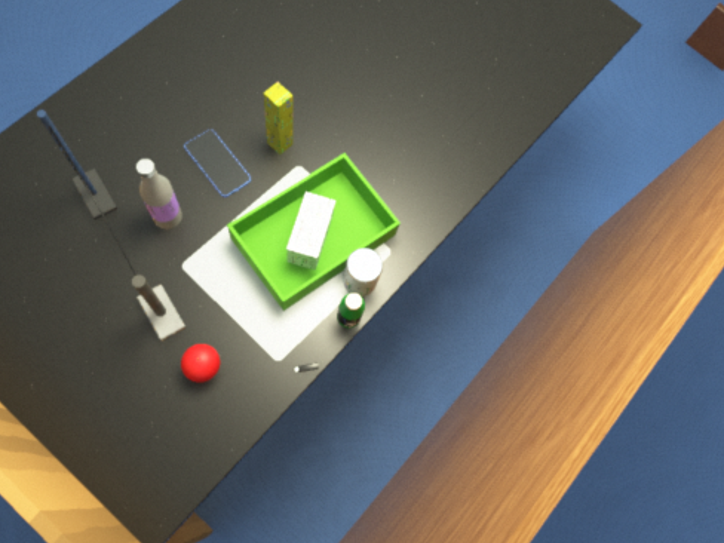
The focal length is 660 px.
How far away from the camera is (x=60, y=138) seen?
120.1 centimetres

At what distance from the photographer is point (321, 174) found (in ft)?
4.729

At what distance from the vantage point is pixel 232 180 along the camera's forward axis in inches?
57.90

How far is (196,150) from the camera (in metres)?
1.484

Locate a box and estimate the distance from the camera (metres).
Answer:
(310, 230), 1.368 metres

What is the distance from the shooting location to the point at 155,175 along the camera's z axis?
1242mm

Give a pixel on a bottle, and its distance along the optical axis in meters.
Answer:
[158, 196], 1.289 meters

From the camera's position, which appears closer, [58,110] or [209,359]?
[209,359]

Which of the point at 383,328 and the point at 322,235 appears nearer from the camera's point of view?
the point at 322,235

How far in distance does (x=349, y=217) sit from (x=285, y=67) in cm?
41.3

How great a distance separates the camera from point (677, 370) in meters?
2.444

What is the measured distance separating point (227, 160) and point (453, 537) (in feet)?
3.045

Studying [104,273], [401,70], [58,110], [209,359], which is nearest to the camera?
[209,359]

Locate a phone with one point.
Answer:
(217, 163)

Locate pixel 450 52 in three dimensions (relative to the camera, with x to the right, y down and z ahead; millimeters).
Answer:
(221, -550, 1648)

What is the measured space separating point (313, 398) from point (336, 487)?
30.1cm

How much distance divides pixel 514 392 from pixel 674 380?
51.67 inches

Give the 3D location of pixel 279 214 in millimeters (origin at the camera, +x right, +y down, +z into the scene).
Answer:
(-181, -126, 1462)

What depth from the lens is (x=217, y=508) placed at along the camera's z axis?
214.3cm

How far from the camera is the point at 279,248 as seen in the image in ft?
4.714
